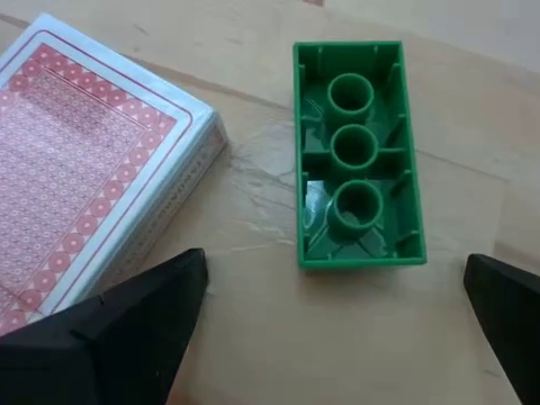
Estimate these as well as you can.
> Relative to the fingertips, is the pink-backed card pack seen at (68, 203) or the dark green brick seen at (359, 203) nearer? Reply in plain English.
The dark green brick.
